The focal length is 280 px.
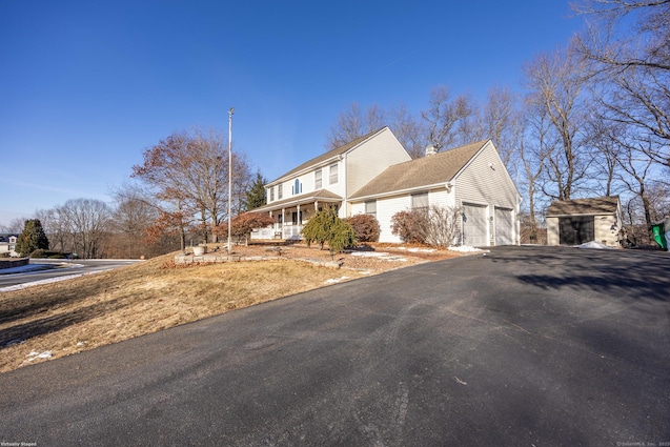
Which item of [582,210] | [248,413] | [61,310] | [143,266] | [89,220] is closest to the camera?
[248,413]

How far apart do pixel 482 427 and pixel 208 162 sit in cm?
2419

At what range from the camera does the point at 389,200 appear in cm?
1632

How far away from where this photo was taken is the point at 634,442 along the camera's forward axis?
1.74 metres

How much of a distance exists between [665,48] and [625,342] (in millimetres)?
13494

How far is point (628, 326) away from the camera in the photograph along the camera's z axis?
3.56 m

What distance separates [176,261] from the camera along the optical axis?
10904 mm

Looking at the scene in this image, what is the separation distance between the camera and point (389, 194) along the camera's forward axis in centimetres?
1583

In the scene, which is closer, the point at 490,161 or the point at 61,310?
the point at 61,310

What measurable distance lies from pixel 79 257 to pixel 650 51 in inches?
2170

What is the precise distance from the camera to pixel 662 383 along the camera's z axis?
2356mm

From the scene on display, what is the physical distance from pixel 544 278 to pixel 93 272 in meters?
17.6

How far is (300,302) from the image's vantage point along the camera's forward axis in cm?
514

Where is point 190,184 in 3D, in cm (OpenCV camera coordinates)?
(-1140, -310, 2191)

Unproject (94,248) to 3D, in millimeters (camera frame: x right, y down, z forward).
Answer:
(-33309, 3462, 38326)

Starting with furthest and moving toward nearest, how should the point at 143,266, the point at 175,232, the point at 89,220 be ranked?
the point at 89,220
the point at 175,232
the point at 143,266

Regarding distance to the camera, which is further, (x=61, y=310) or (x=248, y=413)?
(x=61, y=310)

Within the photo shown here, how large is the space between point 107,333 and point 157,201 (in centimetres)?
2106

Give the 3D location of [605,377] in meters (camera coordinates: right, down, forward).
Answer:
(2.42, 1.37, 2.46)

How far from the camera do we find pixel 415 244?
13879 millimetres

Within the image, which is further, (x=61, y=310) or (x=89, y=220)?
(x=89, y=220)

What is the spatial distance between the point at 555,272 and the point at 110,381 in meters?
8.50

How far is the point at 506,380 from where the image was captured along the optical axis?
2432 millimetres
